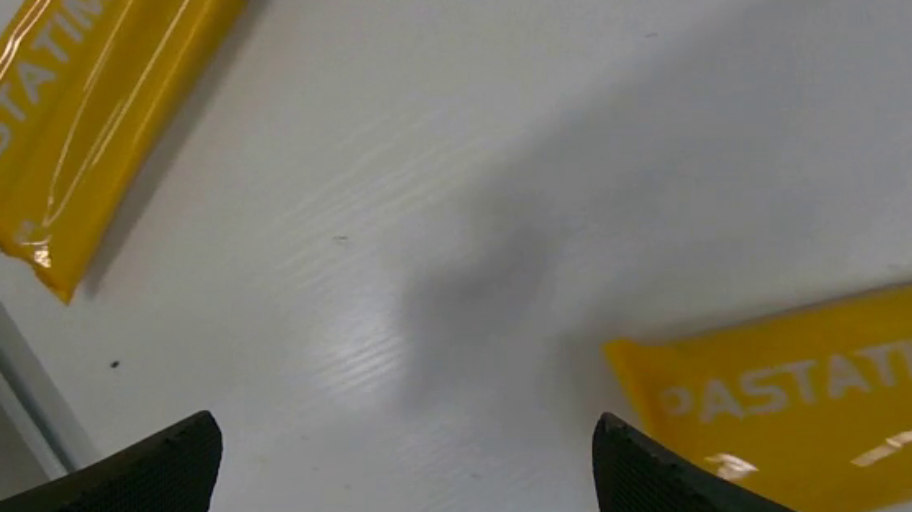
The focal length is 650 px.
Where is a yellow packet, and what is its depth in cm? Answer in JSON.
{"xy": [46, 137], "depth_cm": 25.2}
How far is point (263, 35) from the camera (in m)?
0.26
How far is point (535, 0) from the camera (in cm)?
24.7
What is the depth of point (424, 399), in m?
0.28
